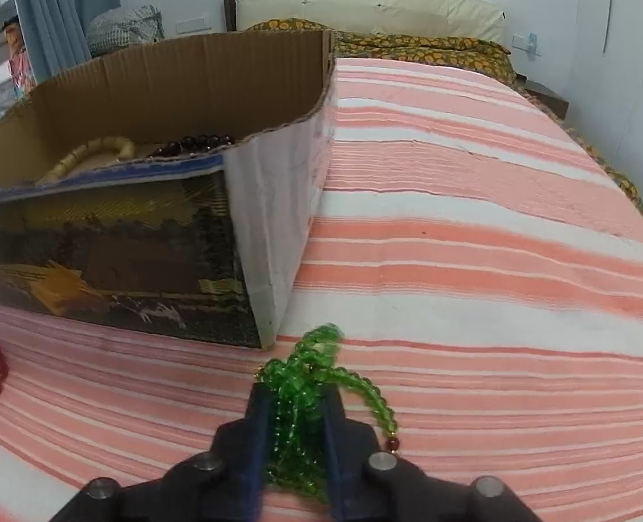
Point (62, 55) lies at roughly 115 cm from the camera.
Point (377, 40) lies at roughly 172 cm from the camera.
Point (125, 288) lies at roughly 12 cm from the camera.
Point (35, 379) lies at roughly 12 cm from the camera.
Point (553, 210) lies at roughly 22 cm from the camera.
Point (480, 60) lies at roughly 164 cm from the camera.
